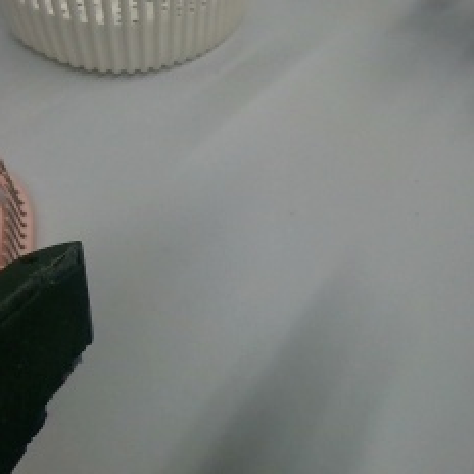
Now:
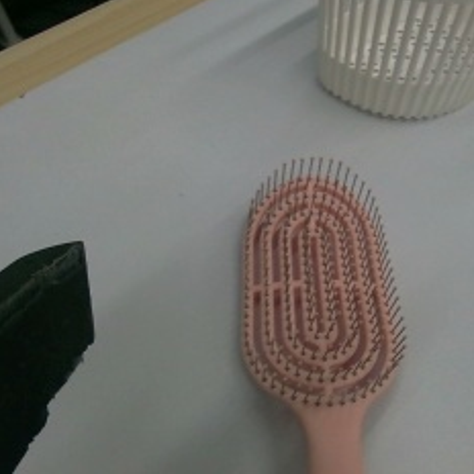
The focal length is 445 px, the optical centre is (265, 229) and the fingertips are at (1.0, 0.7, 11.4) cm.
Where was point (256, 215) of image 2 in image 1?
out of view
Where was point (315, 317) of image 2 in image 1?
out of view
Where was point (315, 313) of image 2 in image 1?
out of view
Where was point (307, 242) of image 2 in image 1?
out of view
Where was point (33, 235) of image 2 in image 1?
out of view
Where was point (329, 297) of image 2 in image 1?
out of view
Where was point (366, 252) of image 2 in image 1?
[1, 234]
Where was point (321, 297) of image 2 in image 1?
out of view
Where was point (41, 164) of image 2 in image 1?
out of view
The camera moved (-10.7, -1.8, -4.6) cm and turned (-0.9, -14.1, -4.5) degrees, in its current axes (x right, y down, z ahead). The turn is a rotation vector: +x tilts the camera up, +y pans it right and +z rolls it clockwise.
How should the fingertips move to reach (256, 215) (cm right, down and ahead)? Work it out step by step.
Match in image 1: out of view, so can't triangulate
Depth ≈ 23.8 cm
Right of the camera = (x − centre x) × depth / focal length = (256 − 265) × 23.8 / 445 = -0.5 cm
Down from the camera = (y − centre y) × depth / focal length = (215 − 229) × 23.8 / 445 = -0.7 cm
From the fingertips = (right, down, depth) − fingertips = (-0.5, -0.7, 23.8) − (1.0, 0.7, 11.4) = (-1.5, -1.4, 12.4) cm
Between the fingers? no
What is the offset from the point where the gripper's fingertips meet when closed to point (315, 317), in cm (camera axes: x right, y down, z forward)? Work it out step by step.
Match in image 1: out of view, so can't triangulate
Depth ≈ 20.4 cm
Right of the camera = (x − centre x) × depth / focal length = (315 − 265) × 20.4 / 445 = 2.3 cm
Down from the camera = (y − centre y) × depth / focal length = (317 − 229) × 20.4 / 445 = 4.0 cm
From the fingertips = (right, down, depth) − fingertips = (2.3, 4.0, 20.4) − (1.0, 0.7, 11.4) = (1.3, 3.3, 9.0) cm
Between the fingers? no
